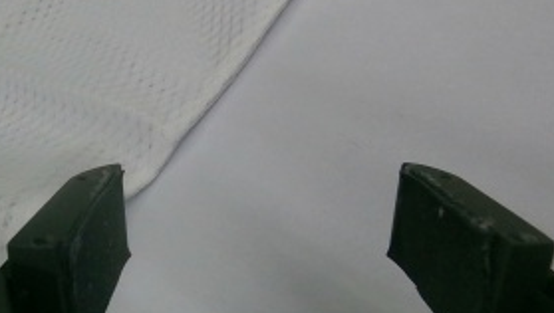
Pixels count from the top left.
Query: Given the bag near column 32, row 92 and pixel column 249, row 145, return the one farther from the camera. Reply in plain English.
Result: Between the bag near column 32, row 92 and pixel column 249, row 145, the object deeper in the scene is the bag near column 32, row 92.
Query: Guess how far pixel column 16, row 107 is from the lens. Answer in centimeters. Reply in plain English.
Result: Relative to the camera, pixel column 16, row 107 sits at a depth of 19.9 centimeters.
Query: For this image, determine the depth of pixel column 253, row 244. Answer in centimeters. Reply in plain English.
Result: Along the camera's viewing axis, pixel column 253, row 244 is 15.2 centimeters out.
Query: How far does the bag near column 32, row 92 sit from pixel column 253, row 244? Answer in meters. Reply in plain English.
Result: In the real scene, pixel column 253, row 244 and the bag near column 32, row 92 are separated by 0.139 meters, point to point.
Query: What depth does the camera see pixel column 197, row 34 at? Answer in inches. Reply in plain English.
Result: The camera is separated from pixel column 197, row 34 by 8.7 inches.
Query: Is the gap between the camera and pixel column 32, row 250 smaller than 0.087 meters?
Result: Yes
